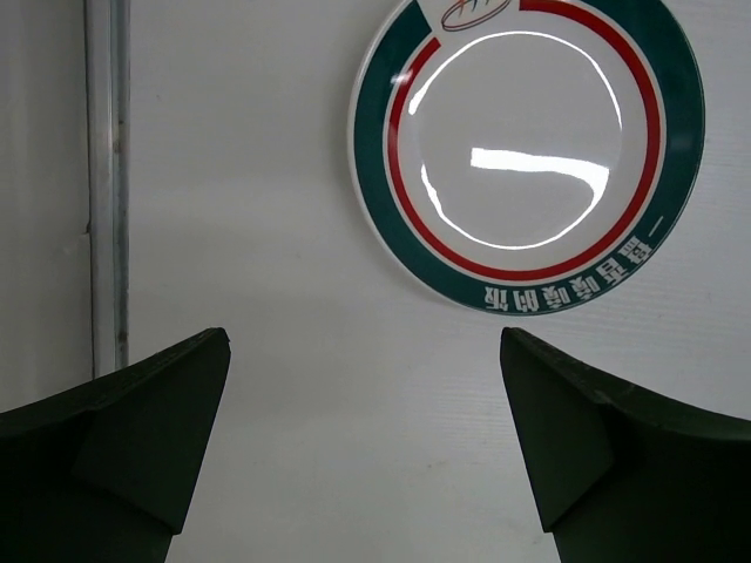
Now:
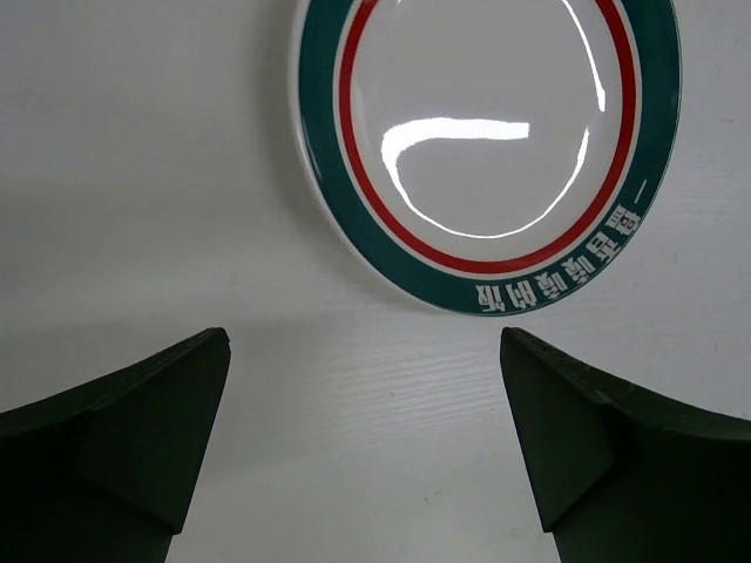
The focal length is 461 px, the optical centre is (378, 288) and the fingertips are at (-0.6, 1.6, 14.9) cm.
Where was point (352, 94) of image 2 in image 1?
[399, 141]
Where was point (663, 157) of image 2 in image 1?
[679, 201]
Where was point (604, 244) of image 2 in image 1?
[614, 269]
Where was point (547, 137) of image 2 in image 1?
[568, 172]
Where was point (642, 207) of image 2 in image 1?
[655, 240]
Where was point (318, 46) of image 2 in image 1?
[370, 109]
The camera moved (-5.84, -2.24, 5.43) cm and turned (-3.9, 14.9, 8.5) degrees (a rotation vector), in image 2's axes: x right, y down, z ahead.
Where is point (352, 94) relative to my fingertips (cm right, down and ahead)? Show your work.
Same point in image 1: (399, 141)
Lens distortion: small
With the camera's turn undone = (399, 141) rotated by (3.9, -14.9, -8.5) degrees = (251, 108)
Parallax in x = 251 - 352 = -101 px
Pixels from centre = 251 - 378 = -127 px
Depth = (focal length * move right - pixels from centre * move ahead) / parallax = (461 * (-5.84) - (-127) * 5.43) / (-101) = (-2692.24 - (-689.61)) / (-101) = -2002.63 / (-101) = 19.8 cm
Right of the camera = (x - centre x) * depth / focal length = (352 - 378) * 19.8 / 461 = -1.1 cm
Down from the camera = (y - centre y) * depth / focal length = (94 - 288) * 19.8 / 461 = -8.3 cm
From the fingertips = (right, down, depth) - fingertips = (-1.1, -8.3, 19.8) - (-0.6, 1.6, 14.9) = (-0.5, -9.9, 4.9) cm
Between the fingers? no
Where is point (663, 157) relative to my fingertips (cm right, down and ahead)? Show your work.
Same point in image 1: (679, 201)
Lens distortion: small
With the camera's turn undone = (679, 201) rotated by (3.9, -14.9, -8.5) degrees = (518, 149)
Parallax in x = 518 - 663 = -145 px
Pixels from centre = 518 - 378 = 140 px
Depth = (focal length * move right - pixels from centre * move ahead) / parallax = (461 * (-5.84) - 140 * 5.43) / (-145) = (-2692.24 - 760.2) / (-145) = -3452.44 / (-145) = 23.8 cm
Right of the camera ~ 14.9 cm
Down from the camera ~ -6.8 cm
From the fingertips = (right, down, depth) - fingertips = (14.9, -6.8, 23.8) - (-0.6, 1.6, 14.9) = (15.5, -8.4, 8.9) cm
Between the fingers? no
